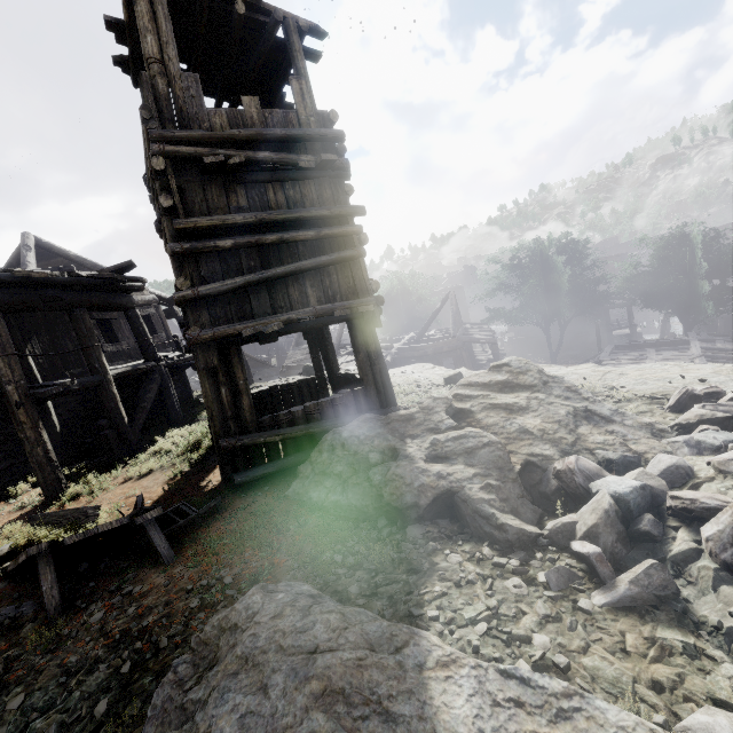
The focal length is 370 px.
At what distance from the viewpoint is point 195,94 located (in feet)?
20.9

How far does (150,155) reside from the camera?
245 inches

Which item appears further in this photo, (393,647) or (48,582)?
(48,582)

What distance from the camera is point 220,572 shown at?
4.54m

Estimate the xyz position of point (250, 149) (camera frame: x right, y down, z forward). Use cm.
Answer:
(-215, -402, 679)

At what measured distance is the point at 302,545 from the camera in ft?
15.3

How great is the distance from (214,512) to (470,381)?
15.8 feet

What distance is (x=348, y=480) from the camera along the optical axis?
5.49 meters

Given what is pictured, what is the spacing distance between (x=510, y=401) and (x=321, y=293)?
4114 mm

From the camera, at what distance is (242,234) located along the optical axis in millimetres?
6703

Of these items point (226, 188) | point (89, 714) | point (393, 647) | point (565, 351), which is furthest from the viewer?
point (565, 351)

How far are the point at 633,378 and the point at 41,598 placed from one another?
37.3ft

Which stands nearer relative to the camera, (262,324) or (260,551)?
(260,551)

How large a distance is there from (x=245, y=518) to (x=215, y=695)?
11.3 ft

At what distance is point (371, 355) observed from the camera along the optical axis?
318 inches

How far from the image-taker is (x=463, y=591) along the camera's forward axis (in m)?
3.51

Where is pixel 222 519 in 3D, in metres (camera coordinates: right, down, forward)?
(-2.29, 2.43, 5.83)

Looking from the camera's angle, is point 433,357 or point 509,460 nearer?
point 509,460

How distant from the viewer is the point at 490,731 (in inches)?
70.2

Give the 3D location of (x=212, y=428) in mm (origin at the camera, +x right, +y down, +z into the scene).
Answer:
(-2857, 1158, 6797)

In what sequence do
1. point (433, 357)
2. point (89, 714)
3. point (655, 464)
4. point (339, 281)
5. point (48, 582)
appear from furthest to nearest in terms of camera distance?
point (433, 357), point (339, 281), point (48, 582), point (655, 464), point (89, 714)

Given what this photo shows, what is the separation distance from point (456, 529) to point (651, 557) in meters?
1.87

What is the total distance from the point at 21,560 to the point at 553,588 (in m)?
6.14
